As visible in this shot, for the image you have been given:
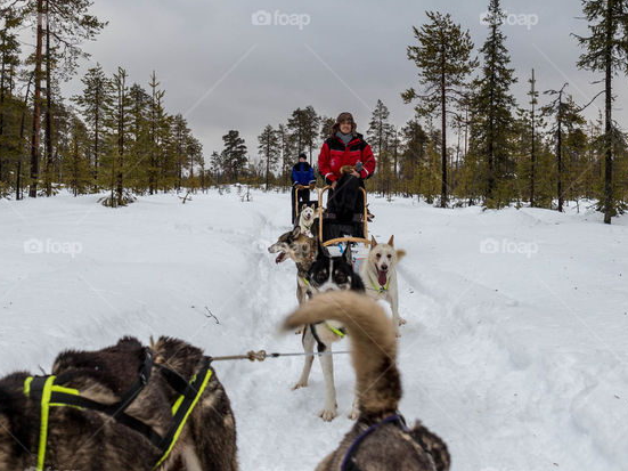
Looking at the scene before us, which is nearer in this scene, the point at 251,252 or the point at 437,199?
the point at 251,252

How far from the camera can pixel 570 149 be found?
35079 mm

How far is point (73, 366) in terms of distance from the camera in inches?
83.1

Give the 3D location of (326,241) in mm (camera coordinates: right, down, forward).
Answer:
(188, 115, 8880)

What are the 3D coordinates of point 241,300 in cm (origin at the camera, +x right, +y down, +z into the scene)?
(-129, 113, 843)

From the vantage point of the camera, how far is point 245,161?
77.8m

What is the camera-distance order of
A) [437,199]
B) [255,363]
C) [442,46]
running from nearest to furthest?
[255,363]
[442,46]
[437,199]

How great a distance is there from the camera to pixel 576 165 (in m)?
42.1

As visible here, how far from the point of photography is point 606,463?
3.60 meters

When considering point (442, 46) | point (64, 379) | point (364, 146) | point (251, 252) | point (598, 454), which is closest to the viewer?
point (64, 379)

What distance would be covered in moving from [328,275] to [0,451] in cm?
446

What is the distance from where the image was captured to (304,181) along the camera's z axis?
55.0 ft

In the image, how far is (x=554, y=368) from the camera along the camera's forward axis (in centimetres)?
507

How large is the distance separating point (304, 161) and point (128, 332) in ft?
38.0

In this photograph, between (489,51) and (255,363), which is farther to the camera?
(489,51)

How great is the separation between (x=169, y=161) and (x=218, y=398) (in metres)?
37.0

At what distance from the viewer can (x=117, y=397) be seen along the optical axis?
205 cm

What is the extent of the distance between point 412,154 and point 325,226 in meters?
42.4

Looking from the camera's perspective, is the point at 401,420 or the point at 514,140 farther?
the point at 514,140

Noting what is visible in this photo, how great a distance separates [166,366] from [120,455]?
54 cm

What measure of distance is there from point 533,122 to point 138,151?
26.4 m

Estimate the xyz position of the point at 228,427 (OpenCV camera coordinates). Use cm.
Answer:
(-46, 103, 256)

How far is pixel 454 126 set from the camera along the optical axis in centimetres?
3079
